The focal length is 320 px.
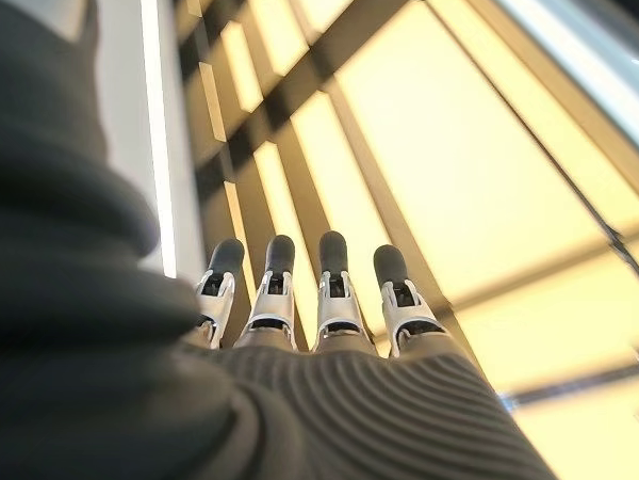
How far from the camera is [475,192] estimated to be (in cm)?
46.3

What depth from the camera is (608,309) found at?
1.167 ft

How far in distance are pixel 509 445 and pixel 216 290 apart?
0.084m

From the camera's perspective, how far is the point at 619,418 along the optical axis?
34.5cm

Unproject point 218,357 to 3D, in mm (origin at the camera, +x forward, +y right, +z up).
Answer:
(65, -21, -25)

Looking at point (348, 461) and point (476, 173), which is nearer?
point (348, 461)

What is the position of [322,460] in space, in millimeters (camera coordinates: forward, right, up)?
(46, 0, -33)

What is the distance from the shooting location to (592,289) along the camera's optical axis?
1.202ft

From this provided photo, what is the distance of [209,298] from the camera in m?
0.099

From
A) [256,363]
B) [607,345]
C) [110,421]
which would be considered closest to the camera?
[110,421]

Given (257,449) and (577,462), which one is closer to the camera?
(257,449)

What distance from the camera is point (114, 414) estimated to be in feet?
0.132

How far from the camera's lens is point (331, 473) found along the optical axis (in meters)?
0.044

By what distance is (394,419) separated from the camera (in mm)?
53

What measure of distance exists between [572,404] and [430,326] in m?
0.410

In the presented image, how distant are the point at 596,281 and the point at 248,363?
1.441 feet

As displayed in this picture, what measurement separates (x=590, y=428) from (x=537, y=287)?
0.526 ft

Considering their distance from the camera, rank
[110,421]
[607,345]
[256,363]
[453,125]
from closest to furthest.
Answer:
[110,421], [256,363], [607,345], [453,125]

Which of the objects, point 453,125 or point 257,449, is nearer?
point 257,449

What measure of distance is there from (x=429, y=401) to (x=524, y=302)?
1.384ft

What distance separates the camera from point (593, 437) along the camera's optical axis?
13.97 inches

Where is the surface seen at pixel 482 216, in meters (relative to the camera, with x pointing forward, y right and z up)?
(0.451, 0.223, 0.033)

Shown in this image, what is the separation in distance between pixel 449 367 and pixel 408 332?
2.4 cm
